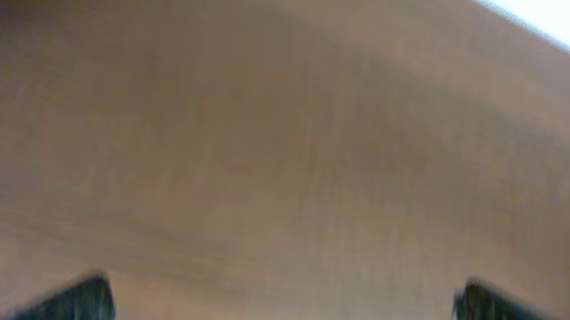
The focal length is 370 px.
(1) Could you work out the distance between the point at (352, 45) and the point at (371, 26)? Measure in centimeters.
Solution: roughly 3.6cm
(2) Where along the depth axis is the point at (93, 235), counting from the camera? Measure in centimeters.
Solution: 26.9cm, roughly.
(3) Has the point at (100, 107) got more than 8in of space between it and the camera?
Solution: yep
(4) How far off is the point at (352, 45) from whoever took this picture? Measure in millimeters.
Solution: Depth: 376mm.
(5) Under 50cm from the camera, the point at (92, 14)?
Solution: yep
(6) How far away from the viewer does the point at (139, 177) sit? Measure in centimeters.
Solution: About 28.7cm from the camera.
